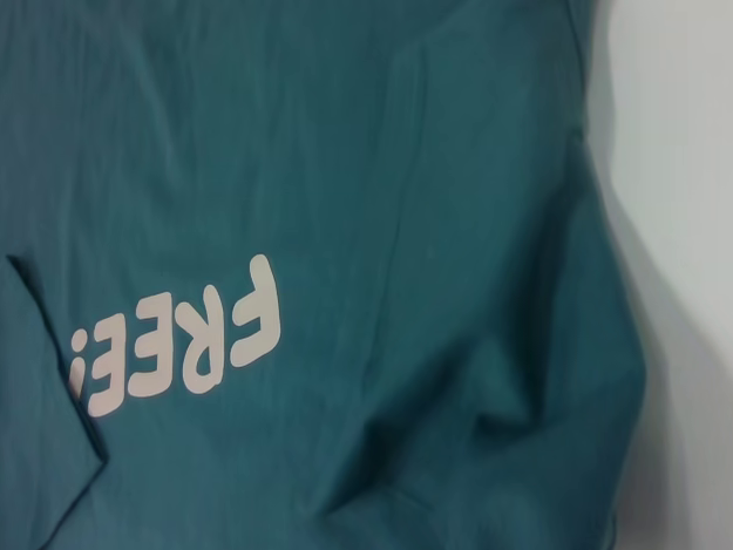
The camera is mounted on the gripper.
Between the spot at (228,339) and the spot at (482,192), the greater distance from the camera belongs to the spot at (228,339).
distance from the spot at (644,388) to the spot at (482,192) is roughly 88 mm
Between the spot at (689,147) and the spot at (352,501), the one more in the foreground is the spot at (689,147).
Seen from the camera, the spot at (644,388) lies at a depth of 206 mm.
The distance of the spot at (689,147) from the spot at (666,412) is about 81 mm.
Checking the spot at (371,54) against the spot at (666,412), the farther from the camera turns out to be the spot at (371,54).
